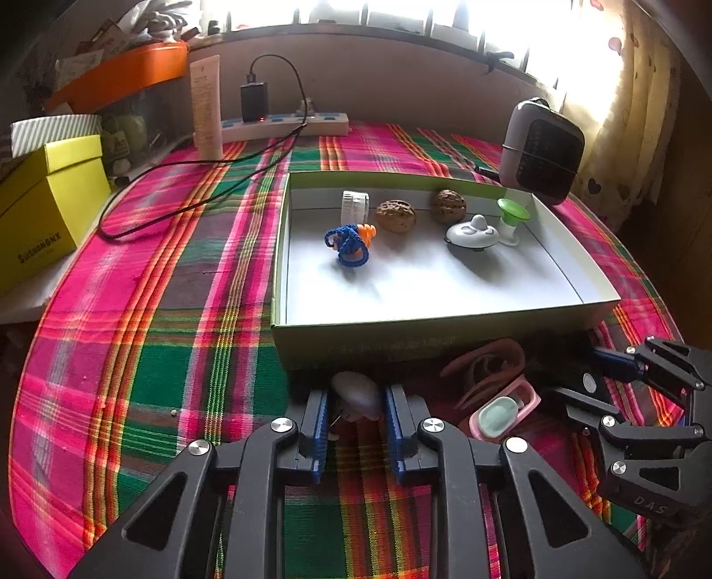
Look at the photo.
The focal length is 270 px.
**whats closer to the camera the spot at <144, 434> or the spot at <152, 199>**
The spot at <144, 434>.

**What's the z-distance of the spot at <248, 325> from the camera? Round it.**
Around 14 centimetres.

**For this image, determine the depth of the spot at <577, 325>. Round it.**
Around 14 centimetres.

**Please report the distance between the lens and the spot at <144, 235>. Round it.**
Around 19 centimetres.

**the depth at the spot at <350, 296>? Round it.**
Around 16 centimetres.

